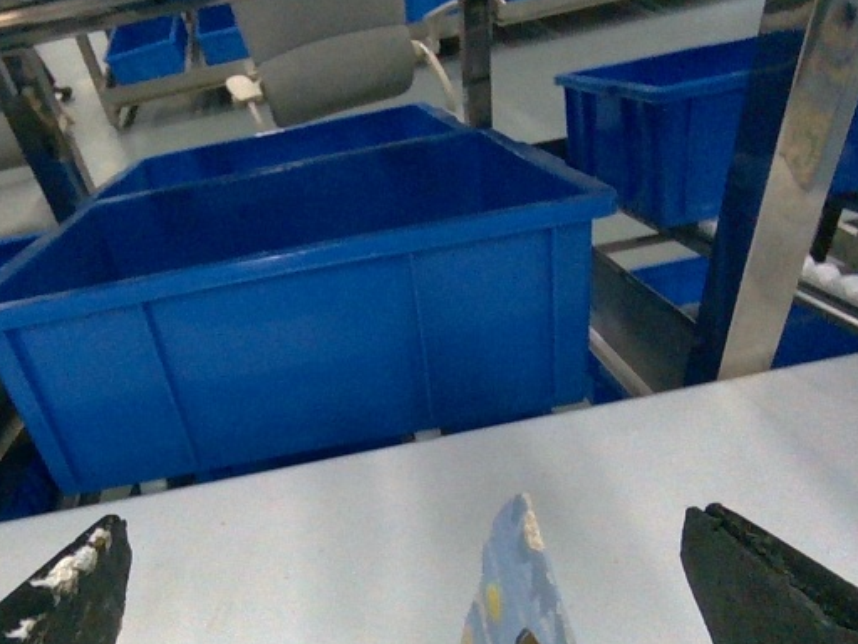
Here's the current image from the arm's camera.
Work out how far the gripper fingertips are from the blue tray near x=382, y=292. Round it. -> 0.38 m.
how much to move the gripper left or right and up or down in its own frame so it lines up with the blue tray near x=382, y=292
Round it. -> Right 0.01 m, down 0.11 m.
